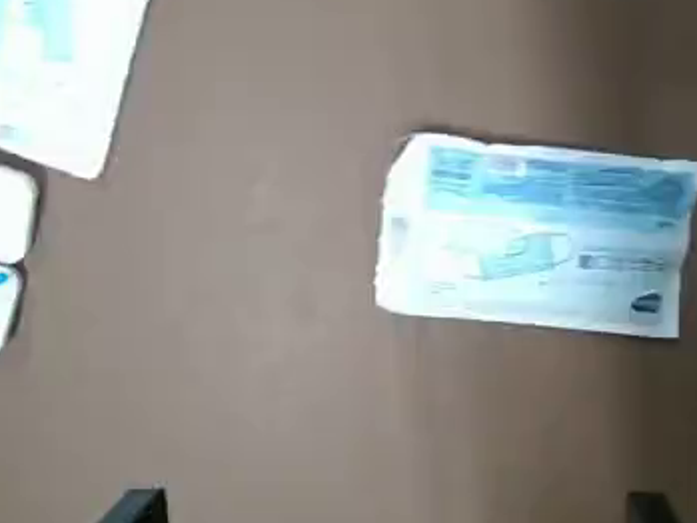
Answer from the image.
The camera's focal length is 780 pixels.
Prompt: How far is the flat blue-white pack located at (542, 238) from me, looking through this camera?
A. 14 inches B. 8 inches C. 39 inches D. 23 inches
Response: D

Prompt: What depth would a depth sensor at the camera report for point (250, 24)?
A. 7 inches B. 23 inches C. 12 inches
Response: B

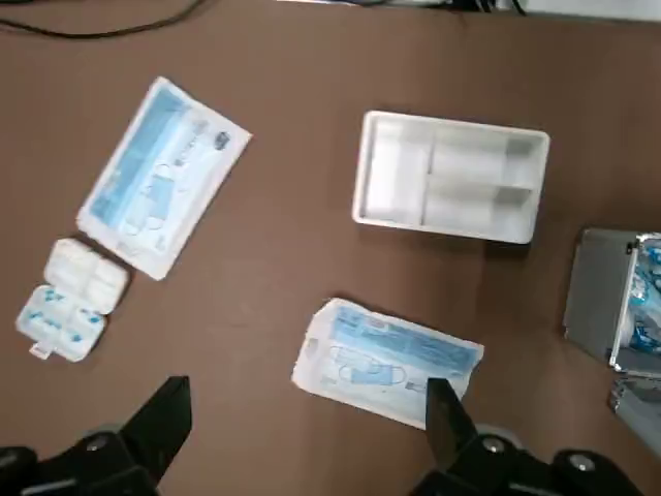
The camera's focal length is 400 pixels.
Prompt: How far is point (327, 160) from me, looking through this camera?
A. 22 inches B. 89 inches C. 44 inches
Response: A

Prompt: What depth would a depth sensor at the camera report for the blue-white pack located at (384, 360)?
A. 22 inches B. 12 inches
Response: A

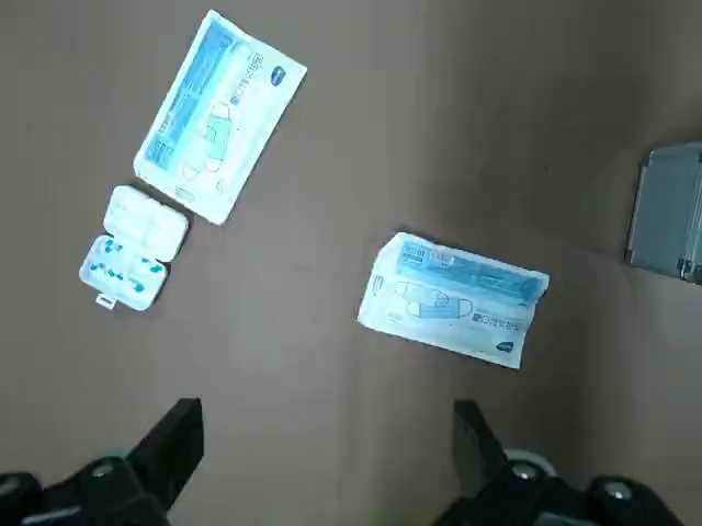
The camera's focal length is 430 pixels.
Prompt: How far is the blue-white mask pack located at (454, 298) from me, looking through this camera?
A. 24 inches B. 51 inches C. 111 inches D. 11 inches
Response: A

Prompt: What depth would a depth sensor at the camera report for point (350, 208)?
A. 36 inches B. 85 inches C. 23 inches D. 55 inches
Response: C

